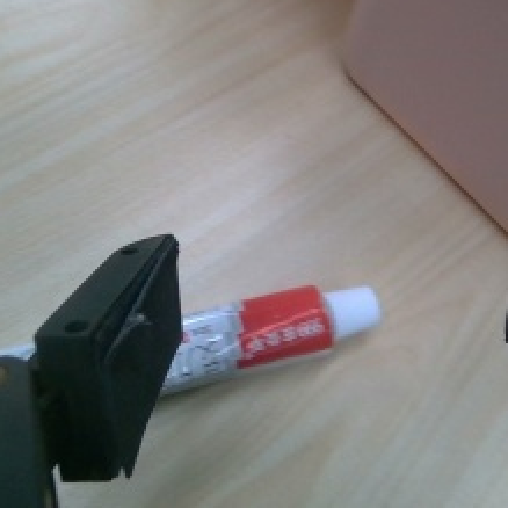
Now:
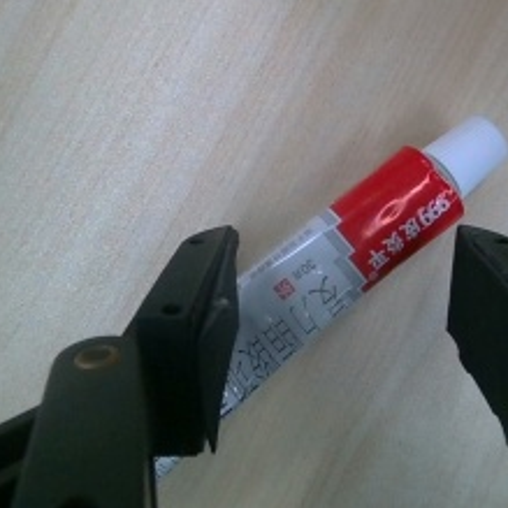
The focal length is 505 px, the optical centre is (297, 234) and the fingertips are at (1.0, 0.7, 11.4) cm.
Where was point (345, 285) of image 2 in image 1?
[225, 352]
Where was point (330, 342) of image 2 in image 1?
[201, 413]
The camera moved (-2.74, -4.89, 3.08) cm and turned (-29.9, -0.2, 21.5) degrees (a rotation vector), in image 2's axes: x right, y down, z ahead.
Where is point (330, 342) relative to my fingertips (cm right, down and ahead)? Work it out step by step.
Match in image 1: (201, 413)
Lens distortion: small
Without the rotation = (201, 413) rotated by (29.9, 0.2, -21.5) degrees = (228, 169)
Parallax in y = 169 - 342 = -173 px
Pixels from centre = 169 - 234 = -65 px
Depth = (focal length · move down - pixels from centre · move ahead) / parallax = (505 · (-4.89) - (-65) · 3.08) / (-173) = (-2469.45 - (-200.2)) / (-173) = -2269.25 / (-173) = 13.1 cm
Right of the camera = (x - centre x) · depth / focal length = (330 - 297) · 13.1 / 505 = 0.9 cm
Down from the camera = (y - centre y) · depth / focal length = (342 - 234) · 13.1 / 505 = 2.8 cm
From the fingertips = (right, down, depth) - fingertips = (0.9, 2.8, 13.1) - (1.0, 0.7, 11.4) = (-0.1, 2.1, 1.7) cm
Would closing now pinch that exact spot? no
